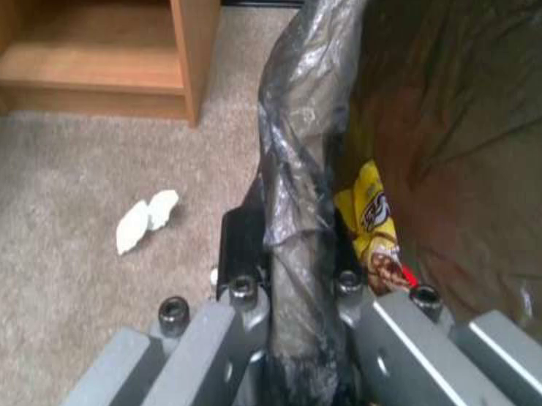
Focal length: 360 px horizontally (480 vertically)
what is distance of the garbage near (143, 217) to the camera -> 57.3 cm
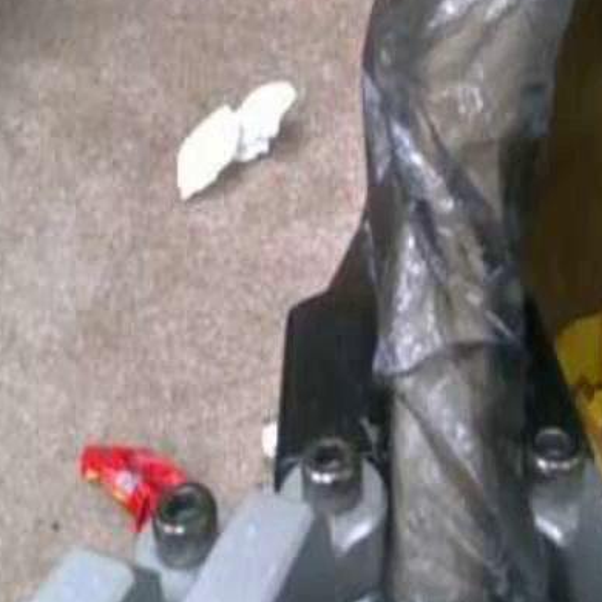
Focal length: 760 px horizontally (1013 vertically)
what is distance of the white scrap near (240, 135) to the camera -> 65.2 cm
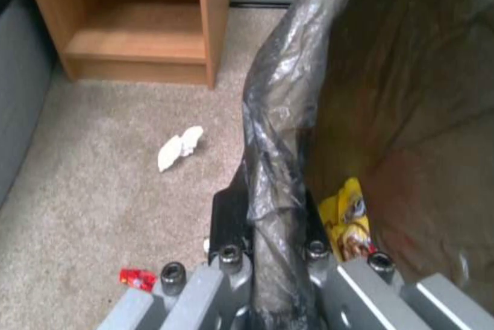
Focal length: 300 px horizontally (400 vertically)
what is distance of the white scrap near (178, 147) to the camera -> 65.9 cm
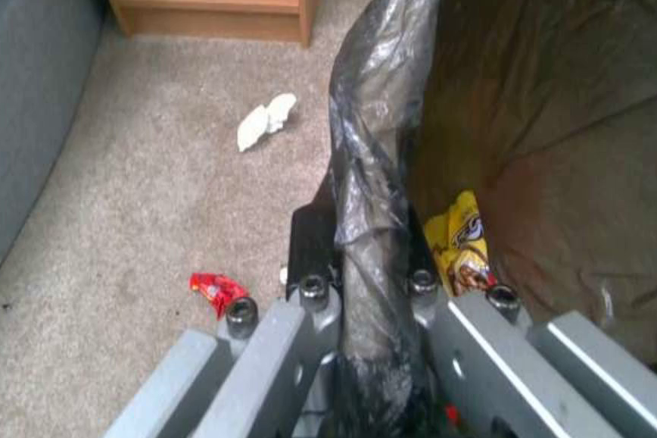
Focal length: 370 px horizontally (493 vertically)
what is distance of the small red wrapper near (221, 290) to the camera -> 51.1 cm
